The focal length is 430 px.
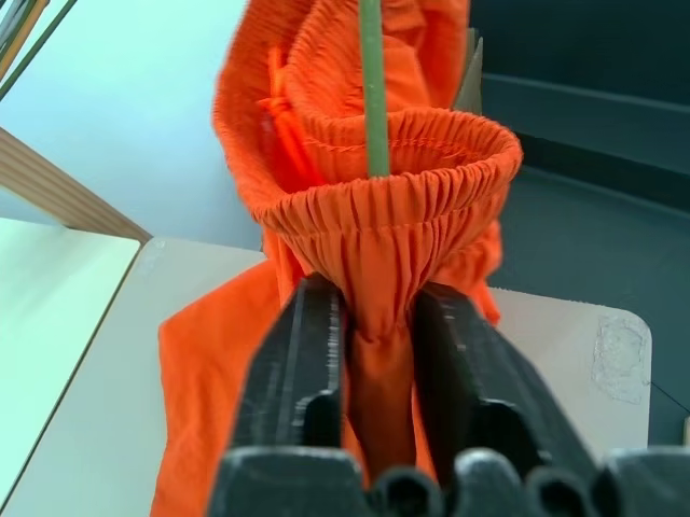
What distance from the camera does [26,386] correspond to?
41.1 cm

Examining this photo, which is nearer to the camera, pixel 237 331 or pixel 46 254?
pixel 237 331

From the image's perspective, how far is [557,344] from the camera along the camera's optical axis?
0.271m

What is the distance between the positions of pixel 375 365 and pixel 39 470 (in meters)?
0.409

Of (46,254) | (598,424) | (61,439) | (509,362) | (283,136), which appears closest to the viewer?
(509,362)

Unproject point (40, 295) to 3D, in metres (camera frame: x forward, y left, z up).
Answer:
(0.476, 0.335, -0.044)

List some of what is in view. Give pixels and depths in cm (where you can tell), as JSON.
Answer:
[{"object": "gathered waistband", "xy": [377, 215], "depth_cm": 7.0}, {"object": "thin grey-olive wire hanger", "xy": [371, 87]}]

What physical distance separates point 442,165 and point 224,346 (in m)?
0.253

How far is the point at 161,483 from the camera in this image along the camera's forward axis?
276 millimetres

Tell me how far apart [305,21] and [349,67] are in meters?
0.019

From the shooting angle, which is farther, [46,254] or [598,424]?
[46,254]

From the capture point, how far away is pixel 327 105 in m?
0.122

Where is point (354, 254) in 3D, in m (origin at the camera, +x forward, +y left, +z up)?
(0.074, -0.003, 0.000)

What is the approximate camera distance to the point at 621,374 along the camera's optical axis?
254 mm

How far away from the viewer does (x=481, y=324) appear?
0.229 feet

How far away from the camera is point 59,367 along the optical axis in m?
0.408

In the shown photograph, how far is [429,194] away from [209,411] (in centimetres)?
26.2

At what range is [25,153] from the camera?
1.388 ft
